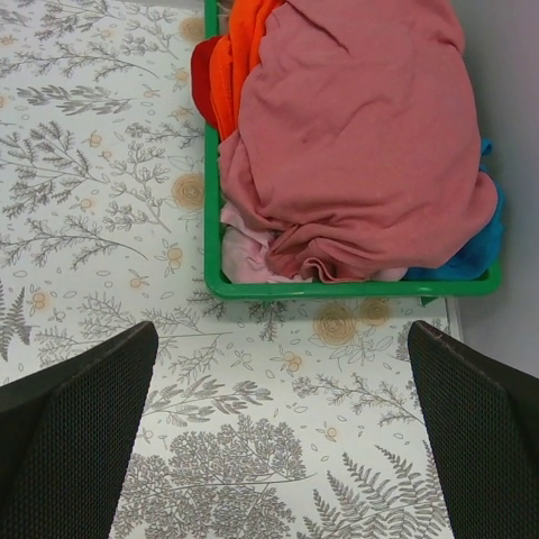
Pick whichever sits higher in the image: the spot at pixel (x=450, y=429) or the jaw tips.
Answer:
the jaw tips
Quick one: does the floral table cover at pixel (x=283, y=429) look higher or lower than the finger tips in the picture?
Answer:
lower
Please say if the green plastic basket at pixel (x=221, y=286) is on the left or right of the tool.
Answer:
left
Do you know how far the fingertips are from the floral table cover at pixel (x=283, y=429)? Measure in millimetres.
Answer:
240 mm
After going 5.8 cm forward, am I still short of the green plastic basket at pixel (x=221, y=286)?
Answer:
yes
